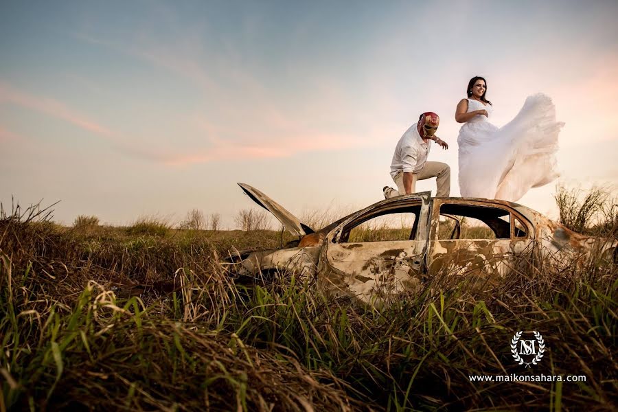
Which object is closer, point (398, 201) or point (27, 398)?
point (27, 398)

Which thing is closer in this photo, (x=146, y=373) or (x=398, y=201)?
(x=146, y=373)

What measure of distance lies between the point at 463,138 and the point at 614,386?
19.9ft

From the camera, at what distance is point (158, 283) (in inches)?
212

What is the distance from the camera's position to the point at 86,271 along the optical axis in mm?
3611

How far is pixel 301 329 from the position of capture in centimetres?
257

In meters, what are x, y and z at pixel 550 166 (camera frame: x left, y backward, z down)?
(-3.98, -6.70, -0.65)

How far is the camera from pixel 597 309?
7.05ft

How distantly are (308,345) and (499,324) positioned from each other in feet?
3.61

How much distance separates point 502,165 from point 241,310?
5.36m

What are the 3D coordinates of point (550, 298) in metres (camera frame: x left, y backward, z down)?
(-1.65, -2.78, 0.63)

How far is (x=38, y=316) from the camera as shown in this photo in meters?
1.90

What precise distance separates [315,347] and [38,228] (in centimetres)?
341

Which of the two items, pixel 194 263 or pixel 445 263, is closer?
pixel 194 263

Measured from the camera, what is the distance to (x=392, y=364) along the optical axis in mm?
2184

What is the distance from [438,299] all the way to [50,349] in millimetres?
2256

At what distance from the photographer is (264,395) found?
1.57 m

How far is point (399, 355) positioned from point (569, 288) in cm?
154

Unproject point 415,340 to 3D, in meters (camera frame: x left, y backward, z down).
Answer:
(-0.60, -2.28, 0.75)

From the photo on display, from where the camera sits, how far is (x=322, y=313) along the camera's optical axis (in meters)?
2.81

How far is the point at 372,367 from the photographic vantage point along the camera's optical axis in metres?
2.16

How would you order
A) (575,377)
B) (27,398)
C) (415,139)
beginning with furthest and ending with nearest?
(415,139) > (575,377) > (27,398)

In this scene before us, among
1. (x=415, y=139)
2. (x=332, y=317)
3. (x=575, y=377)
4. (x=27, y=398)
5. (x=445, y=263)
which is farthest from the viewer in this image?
(x=415, y=139)
